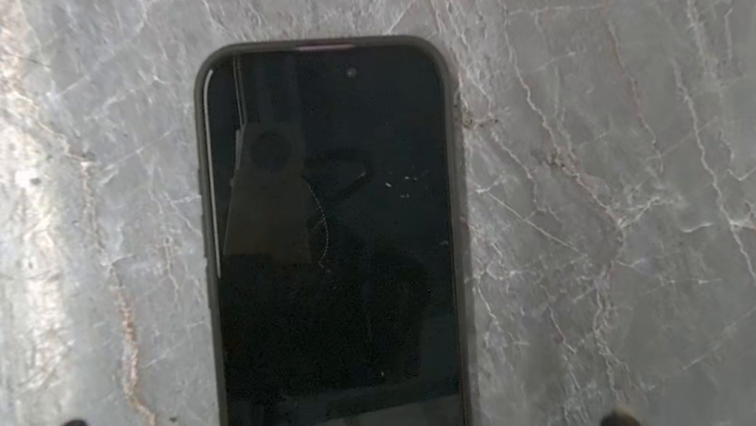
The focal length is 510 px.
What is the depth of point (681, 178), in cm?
17.6
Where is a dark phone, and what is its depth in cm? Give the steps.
Position in the image: (328, 150)
Edges: (213, 325), (463, 306)
Apparent size = sqrt((463 - 213)**2 + (325 - 306)**2) = 251 px
Actual size ~ 7.7 cm
Depth = focal length * actual size / apparent size = 510 * 7.7 / 251 = 15.6 cm
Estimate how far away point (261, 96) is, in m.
0.15
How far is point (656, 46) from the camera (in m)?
0.17
